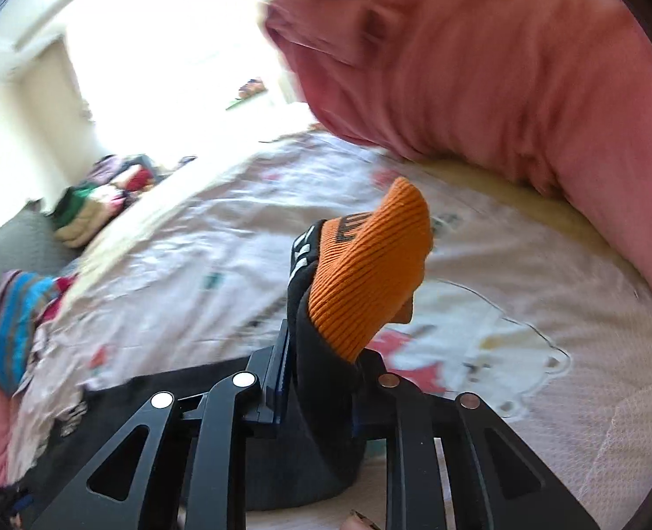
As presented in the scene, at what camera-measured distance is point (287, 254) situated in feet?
1.024

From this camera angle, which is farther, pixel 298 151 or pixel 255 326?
pixel 298 151

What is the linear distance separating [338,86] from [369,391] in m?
0.373

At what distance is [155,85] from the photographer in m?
1.801

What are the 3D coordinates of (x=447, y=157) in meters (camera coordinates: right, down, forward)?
(0.181, -0.157, 0.348)

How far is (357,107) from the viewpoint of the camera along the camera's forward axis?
13.17 inches

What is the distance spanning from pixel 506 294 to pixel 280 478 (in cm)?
20.3

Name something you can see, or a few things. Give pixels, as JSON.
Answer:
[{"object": "pink quilt", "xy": [514, 75]}]

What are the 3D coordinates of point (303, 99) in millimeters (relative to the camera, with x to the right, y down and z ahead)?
(-33, -260, 365)

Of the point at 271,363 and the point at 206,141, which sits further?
the point at 206,141

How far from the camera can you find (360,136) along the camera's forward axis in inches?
16.02

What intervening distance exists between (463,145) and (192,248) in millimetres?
453

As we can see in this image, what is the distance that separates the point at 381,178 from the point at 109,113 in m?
2.864

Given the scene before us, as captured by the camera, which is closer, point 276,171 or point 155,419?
point 155,419

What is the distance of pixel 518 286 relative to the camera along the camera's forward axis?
170mm

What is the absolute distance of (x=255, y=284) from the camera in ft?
0.966

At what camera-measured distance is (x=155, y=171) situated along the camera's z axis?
205.1 cm

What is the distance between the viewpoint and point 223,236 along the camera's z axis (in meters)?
0.419
